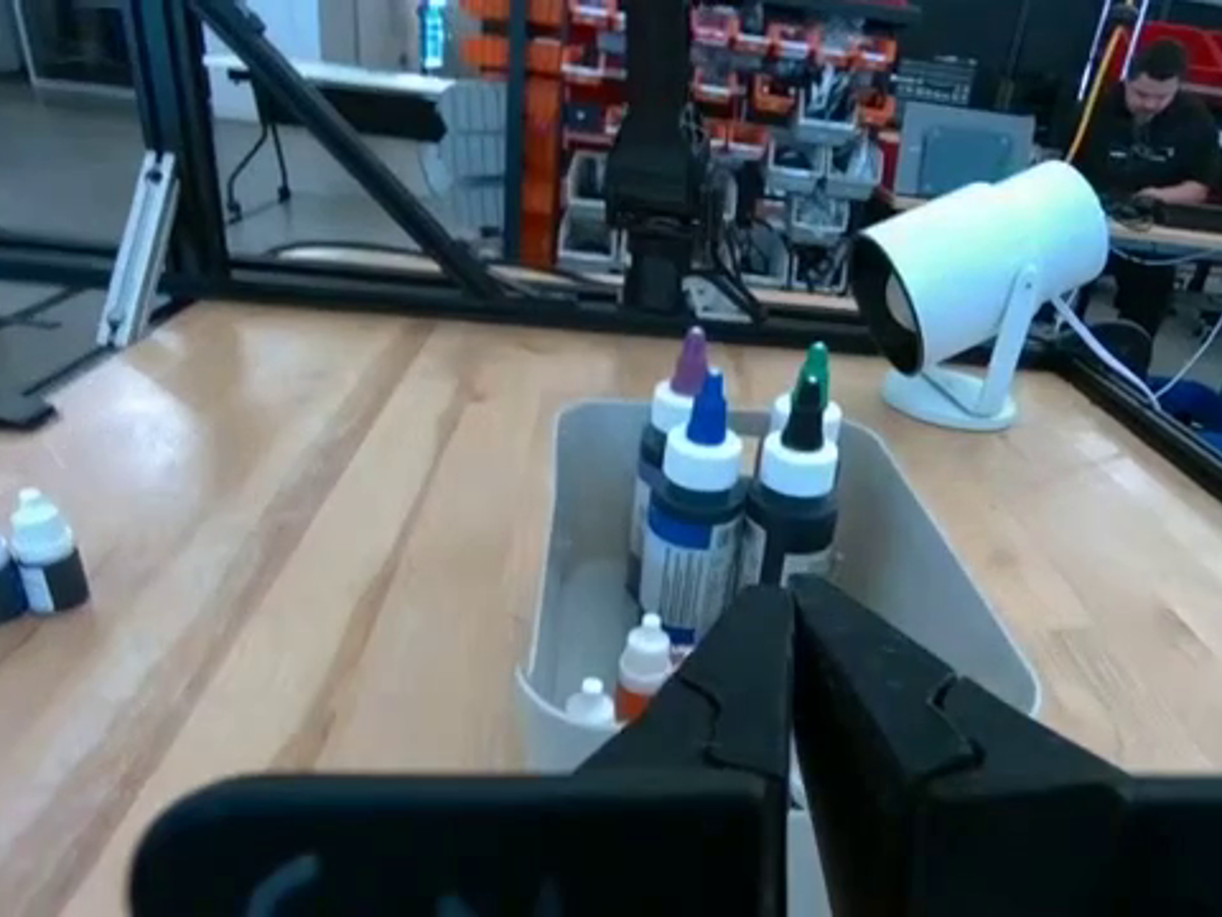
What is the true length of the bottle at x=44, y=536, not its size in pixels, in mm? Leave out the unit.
48

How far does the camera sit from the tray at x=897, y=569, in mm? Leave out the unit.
325

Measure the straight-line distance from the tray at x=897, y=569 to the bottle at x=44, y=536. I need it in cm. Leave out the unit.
32.1

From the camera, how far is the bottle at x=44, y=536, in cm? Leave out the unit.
30.3

